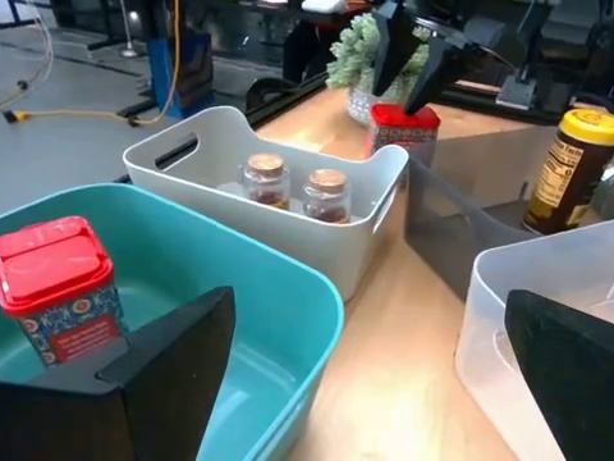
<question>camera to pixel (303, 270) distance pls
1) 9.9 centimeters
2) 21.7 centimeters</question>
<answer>2</answer>
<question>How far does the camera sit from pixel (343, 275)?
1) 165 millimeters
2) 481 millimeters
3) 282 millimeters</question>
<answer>3</answer>
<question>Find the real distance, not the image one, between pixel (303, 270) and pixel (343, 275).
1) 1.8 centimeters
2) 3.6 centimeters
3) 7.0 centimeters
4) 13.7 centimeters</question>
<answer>3</answer>
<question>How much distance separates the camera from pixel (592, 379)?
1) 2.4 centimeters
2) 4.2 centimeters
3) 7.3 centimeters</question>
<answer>3</answer>
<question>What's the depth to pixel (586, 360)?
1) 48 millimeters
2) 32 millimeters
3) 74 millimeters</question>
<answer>3</answer>
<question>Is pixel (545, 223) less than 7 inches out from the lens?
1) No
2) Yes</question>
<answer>1</answer>
